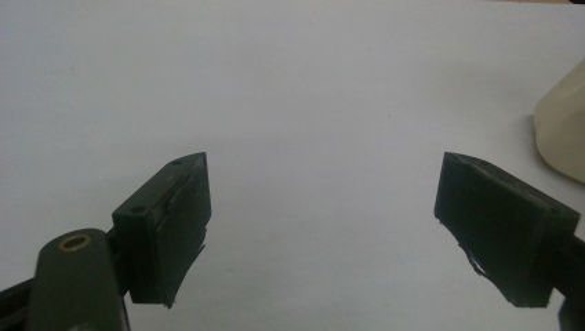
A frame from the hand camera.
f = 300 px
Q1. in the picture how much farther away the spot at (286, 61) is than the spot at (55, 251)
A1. 17.4 cm.

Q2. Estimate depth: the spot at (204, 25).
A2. 24.5 cm.

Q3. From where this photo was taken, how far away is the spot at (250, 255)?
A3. 13.7 cm.

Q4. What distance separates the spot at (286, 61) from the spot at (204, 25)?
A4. 7.6 cm.

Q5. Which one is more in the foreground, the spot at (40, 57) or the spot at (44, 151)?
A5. The spot at (44, 151).

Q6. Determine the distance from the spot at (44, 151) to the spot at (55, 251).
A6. 12.2 cm.

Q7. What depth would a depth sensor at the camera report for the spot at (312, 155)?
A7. 18.0 cm.

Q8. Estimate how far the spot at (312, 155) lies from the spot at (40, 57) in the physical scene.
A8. 18.6 cm.

